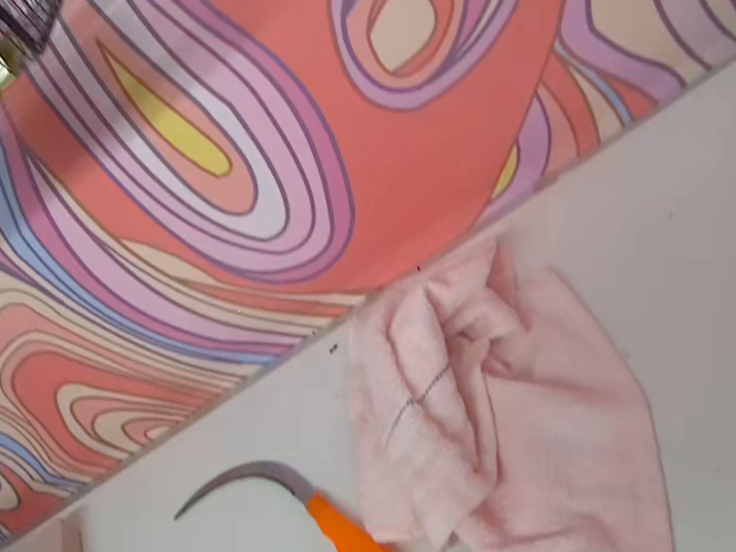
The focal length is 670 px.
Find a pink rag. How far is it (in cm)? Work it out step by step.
Location: (502, 415)
Edge pixels: (352, 331), (672, 541)
Span in pixels = √((672 − 352)² + (541 − 331)²) = 383 px
Physical span ≈ 24.5 cm
Distance = focal length × physical span ÷ span in pixels = 670 × 24.5 ÷ 383 = 42.9 cm
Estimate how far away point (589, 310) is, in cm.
48.1
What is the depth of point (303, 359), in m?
0.66
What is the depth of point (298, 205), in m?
0.63
